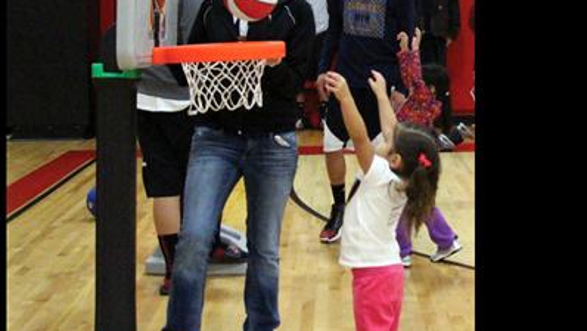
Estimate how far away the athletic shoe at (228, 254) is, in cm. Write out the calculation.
Edge pixels: (210, 253), (247, 253)
Physical size across the view ≈ 21.0 cm
Size in pixels = 247 - 210 = 37 px
Focal length ≈ 1190 px
Depth = focal length * physical size / size in pixels = 1190 * 21.0 / 37 = 675.4 cm
